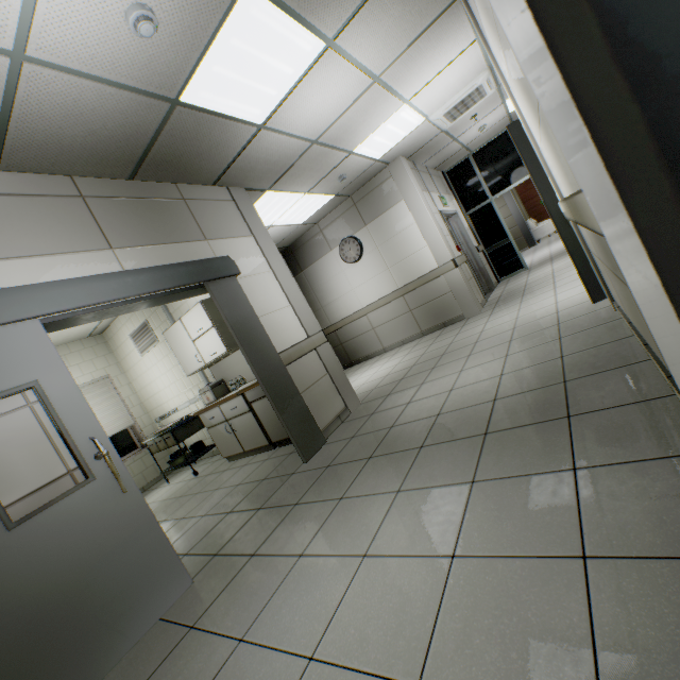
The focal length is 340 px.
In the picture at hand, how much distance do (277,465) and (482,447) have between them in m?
2.54

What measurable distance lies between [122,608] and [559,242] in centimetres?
1288

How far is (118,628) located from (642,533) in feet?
8.95

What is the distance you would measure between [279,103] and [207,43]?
1.05 metres

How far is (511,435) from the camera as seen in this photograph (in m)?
2.13

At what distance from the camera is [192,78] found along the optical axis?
2.60m

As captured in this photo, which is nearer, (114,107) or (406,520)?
(406,520)

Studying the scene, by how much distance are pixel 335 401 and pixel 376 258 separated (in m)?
3.88

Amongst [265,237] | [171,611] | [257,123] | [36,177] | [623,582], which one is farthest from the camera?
[265,237]

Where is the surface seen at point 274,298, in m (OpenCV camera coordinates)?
(-0.81, -0.52, 4.21)

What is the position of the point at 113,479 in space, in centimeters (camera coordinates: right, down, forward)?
(-152, 93, 227)

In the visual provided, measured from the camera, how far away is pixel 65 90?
7.22 feet

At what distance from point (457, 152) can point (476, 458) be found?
803 centimetres

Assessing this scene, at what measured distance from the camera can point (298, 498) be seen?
2838mm

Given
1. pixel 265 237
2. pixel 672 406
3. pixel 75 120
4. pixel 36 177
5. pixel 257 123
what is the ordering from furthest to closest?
pixel 265 237 > pixel 257 123 > pixel 36 177 > pixel 75 120 > pixel 672 406

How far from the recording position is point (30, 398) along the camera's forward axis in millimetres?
2174

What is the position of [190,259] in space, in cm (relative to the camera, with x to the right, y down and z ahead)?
(-153, -82, 349)

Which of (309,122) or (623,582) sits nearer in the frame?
(623,582)

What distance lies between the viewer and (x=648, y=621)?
945 millimetres

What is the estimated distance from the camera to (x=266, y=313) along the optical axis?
13.1 feet

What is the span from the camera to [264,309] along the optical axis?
400 centimetres

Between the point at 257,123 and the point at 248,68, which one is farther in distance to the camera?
the point at 257,123

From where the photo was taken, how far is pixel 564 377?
8.11 ft
